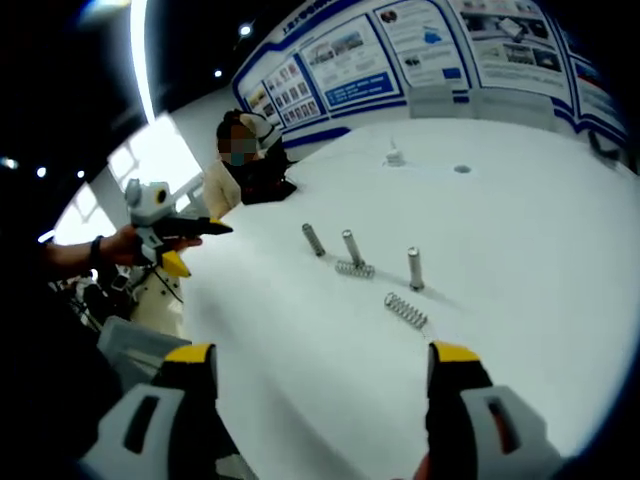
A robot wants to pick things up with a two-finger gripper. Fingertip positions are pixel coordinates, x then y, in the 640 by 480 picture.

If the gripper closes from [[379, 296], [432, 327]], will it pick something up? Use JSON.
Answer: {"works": true}

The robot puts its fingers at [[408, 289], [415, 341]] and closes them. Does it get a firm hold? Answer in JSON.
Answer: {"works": false, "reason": "blocked"}

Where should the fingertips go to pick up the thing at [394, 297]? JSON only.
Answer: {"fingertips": [[377, 293], [437, 329]]}

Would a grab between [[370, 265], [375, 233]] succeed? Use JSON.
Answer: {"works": false, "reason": "misses"}

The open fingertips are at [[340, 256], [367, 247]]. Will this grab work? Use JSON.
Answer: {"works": true}

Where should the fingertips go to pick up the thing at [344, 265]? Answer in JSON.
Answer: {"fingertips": [[334, 260], [367, 239]]}

